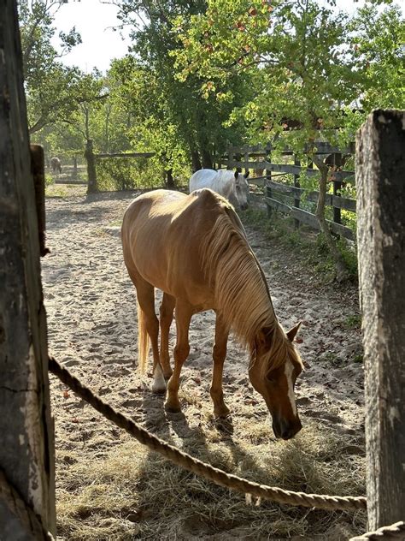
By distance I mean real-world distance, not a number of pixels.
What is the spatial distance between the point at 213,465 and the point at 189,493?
0.26 meters

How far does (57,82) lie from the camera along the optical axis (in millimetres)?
18188

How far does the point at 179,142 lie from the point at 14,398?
16.0 metres

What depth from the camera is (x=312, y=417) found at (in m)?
3.46

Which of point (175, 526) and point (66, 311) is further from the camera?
point (66, 311)

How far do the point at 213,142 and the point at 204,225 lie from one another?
39.7 feet

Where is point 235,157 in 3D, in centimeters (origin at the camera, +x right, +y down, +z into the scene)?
(100, -345, 1474)

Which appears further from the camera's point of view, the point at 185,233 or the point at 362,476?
the point at 185,233

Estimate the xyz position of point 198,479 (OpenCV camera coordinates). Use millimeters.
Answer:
(-22, 1179, 2734)

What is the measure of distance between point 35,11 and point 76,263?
14355 mm

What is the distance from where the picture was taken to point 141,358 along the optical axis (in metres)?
4.06

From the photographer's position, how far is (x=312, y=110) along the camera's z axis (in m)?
5.84

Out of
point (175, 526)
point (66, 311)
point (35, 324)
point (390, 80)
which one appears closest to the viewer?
point (35, 324)

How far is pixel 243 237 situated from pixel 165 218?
959mm

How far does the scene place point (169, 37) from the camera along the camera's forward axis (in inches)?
589

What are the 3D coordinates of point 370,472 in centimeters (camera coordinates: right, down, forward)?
(37, 45, 107)

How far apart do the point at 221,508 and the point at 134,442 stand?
2.81 ft

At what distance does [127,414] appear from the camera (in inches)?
141

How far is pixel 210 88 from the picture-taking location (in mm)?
6652

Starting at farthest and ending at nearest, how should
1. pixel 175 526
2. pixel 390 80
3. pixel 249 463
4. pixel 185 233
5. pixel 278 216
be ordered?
pixel 278 216
pixel 390 80
pixel 185 233
pixel 249 463
pixel 175 526

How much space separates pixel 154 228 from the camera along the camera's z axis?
390cm

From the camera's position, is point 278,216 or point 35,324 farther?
point 278,216

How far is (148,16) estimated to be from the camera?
15812 mm
